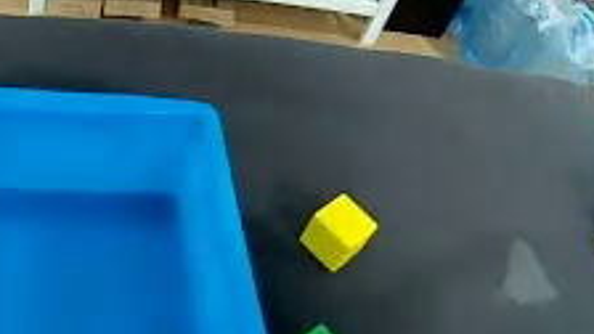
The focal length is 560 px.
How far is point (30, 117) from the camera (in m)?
0.252
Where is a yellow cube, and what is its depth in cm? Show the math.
Pixel: (343, 226)
Endpoints: (314, 255), (362, 207)
Span in pixels = sqrt((362 - 314)**2 + (255 - 207)**2) = 68 px
Real span ~ 4.2 cm
Depth = focal length * real span / span in pixels = 560 * 4.2 / 68 = 34.6 cm
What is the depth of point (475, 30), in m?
2.027
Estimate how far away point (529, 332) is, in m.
0.370
